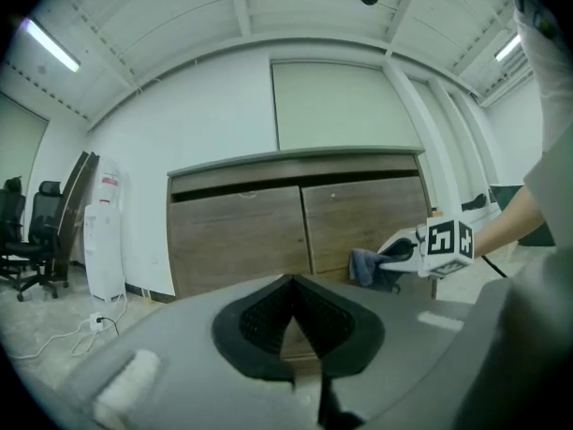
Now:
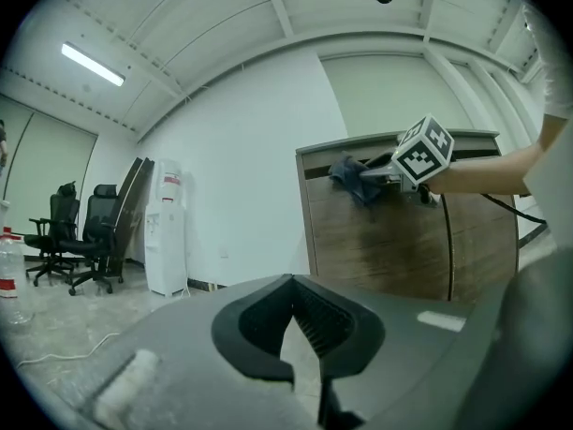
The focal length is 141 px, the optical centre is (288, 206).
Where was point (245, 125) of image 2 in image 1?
[183, 126]
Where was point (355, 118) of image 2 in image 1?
[291, 126]
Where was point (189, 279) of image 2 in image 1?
[126, 284]
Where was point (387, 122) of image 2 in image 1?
[324, 133]
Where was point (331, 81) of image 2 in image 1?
[278, 87]
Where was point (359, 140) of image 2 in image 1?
[221, 164]
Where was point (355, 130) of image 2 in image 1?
[289, 139]
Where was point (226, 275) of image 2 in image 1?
[157, 281]
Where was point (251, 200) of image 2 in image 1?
hidden
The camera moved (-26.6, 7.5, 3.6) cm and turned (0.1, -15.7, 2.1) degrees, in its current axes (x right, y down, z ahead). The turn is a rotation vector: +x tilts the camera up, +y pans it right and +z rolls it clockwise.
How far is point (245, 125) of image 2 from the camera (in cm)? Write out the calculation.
Match in image 1: (183, 126)
Lens distortion: too large to triangulate
Depth by eye ≈ 117.3 cm
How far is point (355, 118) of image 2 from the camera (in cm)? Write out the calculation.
Match in image 1: (291, 126)
Lens distortion: too large to triangulate
Depth by eye ≈ 103.4 cm
